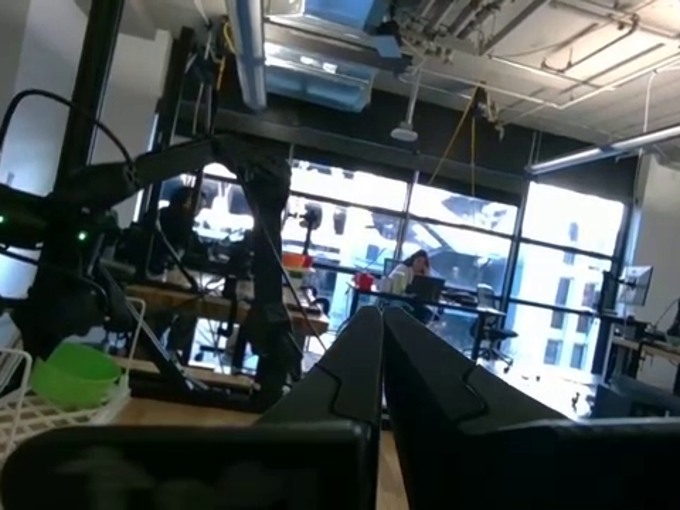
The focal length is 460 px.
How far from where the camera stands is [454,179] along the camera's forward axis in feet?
15.637

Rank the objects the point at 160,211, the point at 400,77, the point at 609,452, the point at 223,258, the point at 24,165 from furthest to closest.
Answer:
the point at 400,77 → the point at 24,165 → the point at 160,211 → the point at 223,258 → the point at 609,452

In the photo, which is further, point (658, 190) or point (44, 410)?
point (658, 190)

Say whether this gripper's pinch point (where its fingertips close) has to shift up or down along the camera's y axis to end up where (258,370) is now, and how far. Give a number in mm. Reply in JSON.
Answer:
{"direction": "down", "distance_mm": 175}

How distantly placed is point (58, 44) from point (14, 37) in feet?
1.320

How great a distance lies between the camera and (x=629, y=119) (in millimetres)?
4131

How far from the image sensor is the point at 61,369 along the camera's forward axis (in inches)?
25.98

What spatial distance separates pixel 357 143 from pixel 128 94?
2.130 metres

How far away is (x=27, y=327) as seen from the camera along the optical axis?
0.575 meters

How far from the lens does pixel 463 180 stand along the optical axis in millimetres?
4771

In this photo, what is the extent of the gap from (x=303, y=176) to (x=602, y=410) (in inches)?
127.91

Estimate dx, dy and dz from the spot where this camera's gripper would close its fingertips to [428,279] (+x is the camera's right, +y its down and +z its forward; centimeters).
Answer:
(79.4, 20.6, 409.8)

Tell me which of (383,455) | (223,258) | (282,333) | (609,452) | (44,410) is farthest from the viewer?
(223,258)

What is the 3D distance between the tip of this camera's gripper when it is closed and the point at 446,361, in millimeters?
34

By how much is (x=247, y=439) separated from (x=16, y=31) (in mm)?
4355

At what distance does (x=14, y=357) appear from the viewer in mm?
646

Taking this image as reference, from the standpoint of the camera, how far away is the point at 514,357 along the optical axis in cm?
472.8

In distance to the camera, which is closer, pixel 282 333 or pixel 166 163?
pixel 166 163

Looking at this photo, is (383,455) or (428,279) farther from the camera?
(428,279)

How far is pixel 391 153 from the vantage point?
472.2 cm

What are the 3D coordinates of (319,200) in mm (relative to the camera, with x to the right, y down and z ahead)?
(-205, -550, 4662)

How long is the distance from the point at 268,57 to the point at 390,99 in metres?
1.324

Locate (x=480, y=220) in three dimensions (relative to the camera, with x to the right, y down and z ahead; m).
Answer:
(1.462, -0.362, 4.773)

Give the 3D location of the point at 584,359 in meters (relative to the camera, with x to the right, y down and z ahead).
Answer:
(2.547, 1.083, 4.759)

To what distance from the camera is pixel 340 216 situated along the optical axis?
468.0 cm

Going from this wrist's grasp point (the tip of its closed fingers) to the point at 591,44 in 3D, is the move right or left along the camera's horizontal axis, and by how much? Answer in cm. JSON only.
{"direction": "right", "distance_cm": 180.9}

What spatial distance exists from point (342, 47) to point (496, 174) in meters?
2.087
